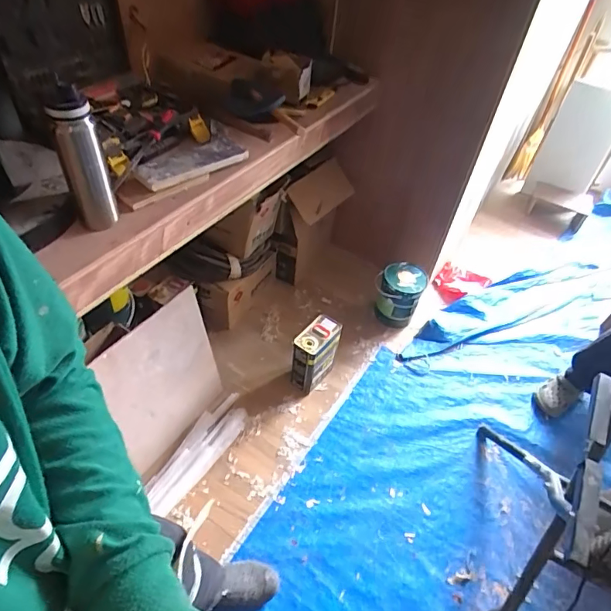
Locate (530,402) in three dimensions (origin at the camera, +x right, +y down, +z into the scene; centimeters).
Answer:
(80.5, 34.6, 161.1)

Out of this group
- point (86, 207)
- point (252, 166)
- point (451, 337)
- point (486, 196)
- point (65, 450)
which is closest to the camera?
point (65, 450)

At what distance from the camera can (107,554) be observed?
0.288m

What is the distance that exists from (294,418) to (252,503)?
308 mm

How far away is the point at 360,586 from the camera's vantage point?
1208mm

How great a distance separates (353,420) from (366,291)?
1.906 ft

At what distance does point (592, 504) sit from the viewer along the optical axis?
2.671 feet

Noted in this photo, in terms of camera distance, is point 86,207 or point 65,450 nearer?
point 65,450

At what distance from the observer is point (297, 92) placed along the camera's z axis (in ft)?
3.813

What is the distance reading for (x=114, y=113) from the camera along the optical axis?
3.486ft

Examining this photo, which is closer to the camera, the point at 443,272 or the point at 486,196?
the point at 443,272

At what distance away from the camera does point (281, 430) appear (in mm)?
1534

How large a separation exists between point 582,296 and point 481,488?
1.062m

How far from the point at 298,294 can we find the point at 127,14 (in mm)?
1096

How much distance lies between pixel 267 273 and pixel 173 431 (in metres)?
0.712

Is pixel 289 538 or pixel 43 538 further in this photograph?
pixel 289 538

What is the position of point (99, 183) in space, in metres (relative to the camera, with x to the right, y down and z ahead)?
(-0.382, -0.226, 0.836)

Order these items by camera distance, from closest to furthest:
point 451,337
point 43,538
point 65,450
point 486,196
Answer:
point 43,538
point 65,450
point 451,337
point 486,196

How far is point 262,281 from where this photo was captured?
185.2 cm

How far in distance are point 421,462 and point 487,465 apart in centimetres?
21.1

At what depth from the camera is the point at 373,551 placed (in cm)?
126.6

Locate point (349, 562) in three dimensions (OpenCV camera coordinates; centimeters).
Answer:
(12.2, 70.4, 123.6)

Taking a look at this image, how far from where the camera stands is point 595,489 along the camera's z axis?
852mm
